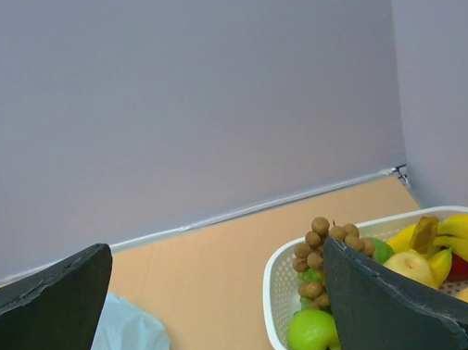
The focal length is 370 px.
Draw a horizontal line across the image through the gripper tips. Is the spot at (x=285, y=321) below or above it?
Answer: The spot at (x=285, y=321) appears below the gripper tips in the image.
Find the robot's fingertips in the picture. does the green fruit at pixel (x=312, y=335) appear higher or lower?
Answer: In the picture, the green fruit at pixel (x=312, y=335) appears lower than the robot's fingertips.
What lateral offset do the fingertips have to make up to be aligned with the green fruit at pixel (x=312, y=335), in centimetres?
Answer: 12.2cm to the right, approximately.
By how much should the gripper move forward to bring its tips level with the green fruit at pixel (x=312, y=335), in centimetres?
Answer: 9.1cm or so.
